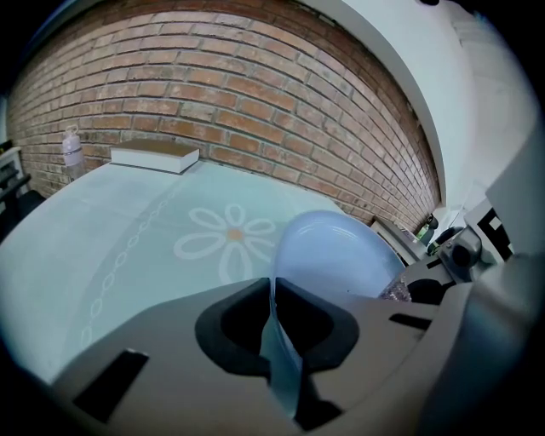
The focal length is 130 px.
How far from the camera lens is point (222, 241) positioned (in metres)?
0.16

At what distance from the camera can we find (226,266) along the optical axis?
5.21 inches

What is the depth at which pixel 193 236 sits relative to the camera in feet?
0.48

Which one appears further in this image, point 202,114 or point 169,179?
point 202,114

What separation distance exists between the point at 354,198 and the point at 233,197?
66.4 centimetres

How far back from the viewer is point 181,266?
110 mm

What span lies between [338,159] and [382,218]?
720 millimetres

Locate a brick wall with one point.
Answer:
(255, 85)

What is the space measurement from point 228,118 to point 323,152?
1.204ft

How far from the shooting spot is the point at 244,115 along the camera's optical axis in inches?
13.47

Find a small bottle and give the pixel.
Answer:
(72, 146)

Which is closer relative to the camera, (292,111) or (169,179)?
(169,179)

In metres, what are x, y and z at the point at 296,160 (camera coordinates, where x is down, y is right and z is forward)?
(-0.209, 0.097, 0.463)

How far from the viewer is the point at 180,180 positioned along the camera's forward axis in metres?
0.24

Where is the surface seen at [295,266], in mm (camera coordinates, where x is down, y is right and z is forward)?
(65, 30, 153)

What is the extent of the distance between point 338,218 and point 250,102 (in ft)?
1.36

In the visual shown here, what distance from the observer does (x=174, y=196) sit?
0.628 feet

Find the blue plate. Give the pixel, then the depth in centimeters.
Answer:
[335, 251], 18.2 centimeters

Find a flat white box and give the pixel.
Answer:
(154, 155)

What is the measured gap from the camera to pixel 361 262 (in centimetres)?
17.7

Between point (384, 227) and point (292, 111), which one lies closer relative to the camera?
point (292, 111)
